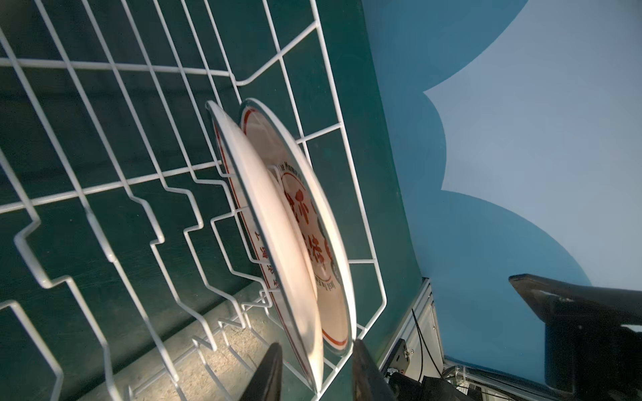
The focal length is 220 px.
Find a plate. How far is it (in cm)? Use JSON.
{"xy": [275, 238], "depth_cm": 8.7}
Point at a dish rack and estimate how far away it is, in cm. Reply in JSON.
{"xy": [114, 65], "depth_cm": 17.6}
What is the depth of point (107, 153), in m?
0.173
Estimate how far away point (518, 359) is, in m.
0.596
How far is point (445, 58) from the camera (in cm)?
44.7
